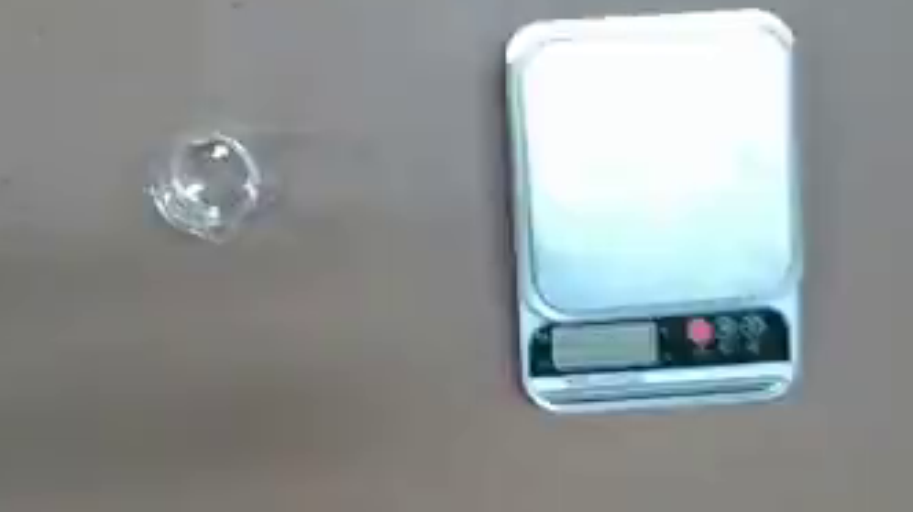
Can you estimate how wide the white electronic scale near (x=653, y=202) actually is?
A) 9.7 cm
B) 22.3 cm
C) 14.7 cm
C
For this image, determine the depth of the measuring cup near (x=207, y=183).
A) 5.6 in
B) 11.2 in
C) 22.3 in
C
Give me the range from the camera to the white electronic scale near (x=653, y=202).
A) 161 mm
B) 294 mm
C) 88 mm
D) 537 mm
D
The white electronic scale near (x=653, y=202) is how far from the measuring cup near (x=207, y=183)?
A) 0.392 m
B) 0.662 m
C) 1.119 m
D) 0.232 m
D
